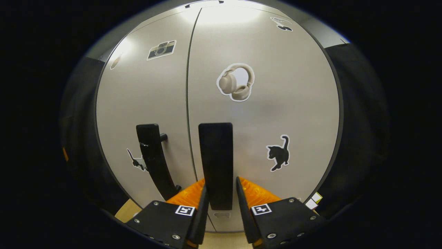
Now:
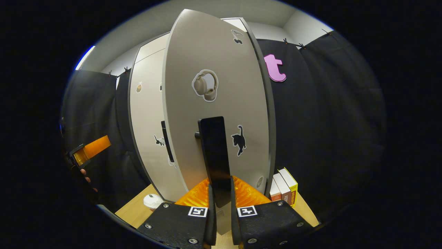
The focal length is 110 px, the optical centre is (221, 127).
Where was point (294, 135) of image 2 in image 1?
hidden
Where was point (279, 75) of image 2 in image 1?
hidden
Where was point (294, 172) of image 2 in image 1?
hidden
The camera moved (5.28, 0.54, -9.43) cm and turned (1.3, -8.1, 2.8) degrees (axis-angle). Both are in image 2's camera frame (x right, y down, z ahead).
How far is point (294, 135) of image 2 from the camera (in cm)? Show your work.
Match in image 1: hidden, so can't triangulate
Depth ≈ 66.4 cm
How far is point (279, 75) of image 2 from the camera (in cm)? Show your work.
Match in image 1: hidden, so can't triangulate
Depth ≈ 62.0 cm
